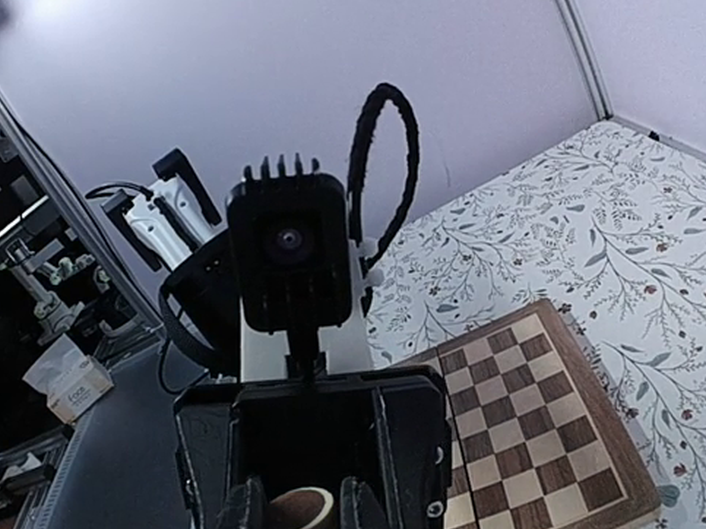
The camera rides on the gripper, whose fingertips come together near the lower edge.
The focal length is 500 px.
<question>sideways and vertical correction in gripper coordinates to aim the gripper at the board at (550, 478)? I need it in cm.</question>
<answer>You'd move 21.0 cm right and 22.9 cm down.</answer>
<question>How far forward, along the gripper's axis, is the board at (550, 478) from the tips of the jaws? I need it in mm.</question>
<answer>168 mm in the pointing direction.</answer>
